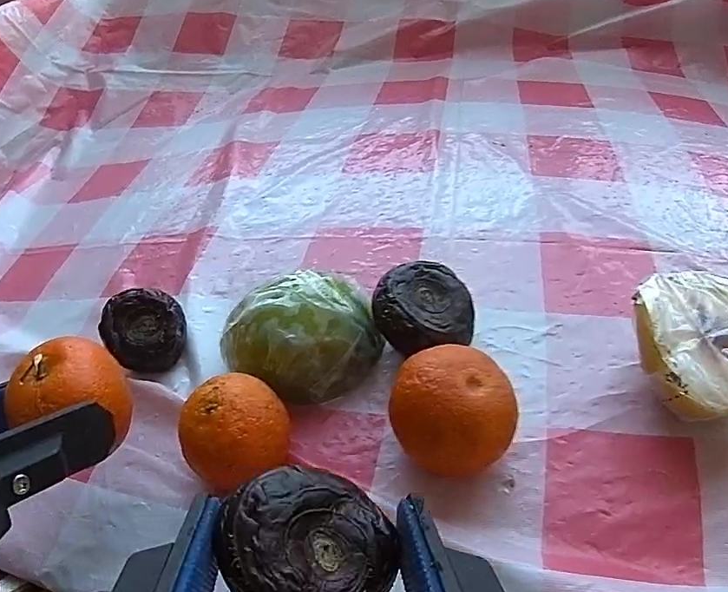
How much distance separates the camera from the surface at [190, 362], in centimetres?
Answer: Estimated at 22.1 cm.
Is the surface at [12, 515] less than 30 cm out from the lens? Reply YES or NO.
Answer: YES
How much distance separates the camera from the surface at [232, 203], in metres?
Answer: 0.315 m, roughly.
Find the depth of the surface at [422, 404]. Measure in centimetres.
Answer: Close to 15.4 cm.
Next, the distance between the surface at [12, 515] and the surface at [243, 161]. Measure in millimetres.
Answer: Around 267 mm.
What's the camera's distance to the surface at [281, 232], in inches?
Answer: 11.2 in.
